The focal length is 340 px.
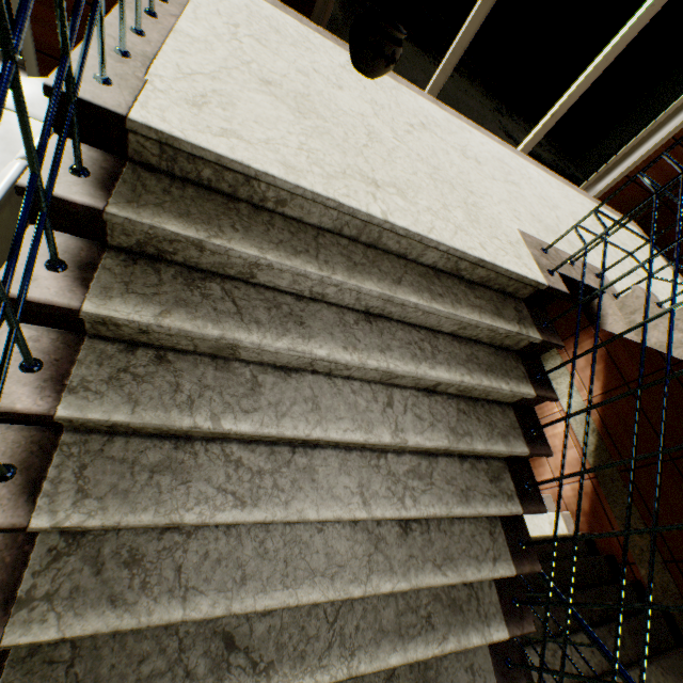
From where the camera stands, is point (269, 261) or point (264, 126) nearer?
point (269, 261)

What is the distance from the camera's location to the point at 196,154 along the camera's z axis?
50.4 inches

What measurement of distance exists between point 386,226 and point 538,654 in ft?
11.0

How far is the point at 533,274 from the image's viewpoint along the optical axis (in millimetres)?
2086

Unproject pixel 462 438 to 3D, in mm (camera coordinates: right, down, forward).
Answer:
(646, 515, 1822)

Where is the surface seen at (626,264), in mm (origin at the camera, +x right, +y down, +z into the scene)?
(2795, -758, 3344)

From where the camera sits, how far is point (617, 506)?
444 cm

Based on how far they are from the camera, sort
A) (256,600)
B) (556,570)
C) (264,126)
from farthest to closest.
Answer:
(556,570) > (264,126) > (256,600)

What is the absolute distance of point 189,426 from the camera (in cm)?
123

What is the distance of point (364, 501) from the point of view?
5.16 feet

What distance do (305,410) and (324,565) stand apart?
2.29 ft

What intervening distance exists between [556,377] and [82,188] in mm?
6188

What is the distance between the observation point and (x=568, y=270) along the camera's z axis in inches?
95.7

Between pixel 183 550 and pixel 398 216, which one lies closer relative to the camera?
pixel 183 550

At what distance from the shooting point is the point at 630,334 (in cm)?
237

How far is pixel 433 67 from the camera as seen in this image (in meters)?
3.29

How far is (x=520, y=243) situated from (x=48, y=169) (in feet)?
8.01

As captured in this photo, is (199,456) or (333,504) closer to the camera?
(199,456)

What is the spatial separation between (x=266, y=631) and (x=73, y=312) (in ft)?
4.81

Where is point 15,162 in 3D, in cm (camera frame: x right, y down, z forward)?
(-155, -85, 162)

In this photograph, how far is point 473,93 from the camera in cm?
350

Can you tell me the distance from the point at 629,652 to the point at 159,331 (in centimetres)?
501

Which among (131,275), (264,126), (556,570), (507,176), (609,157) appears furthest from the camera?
(609,157)
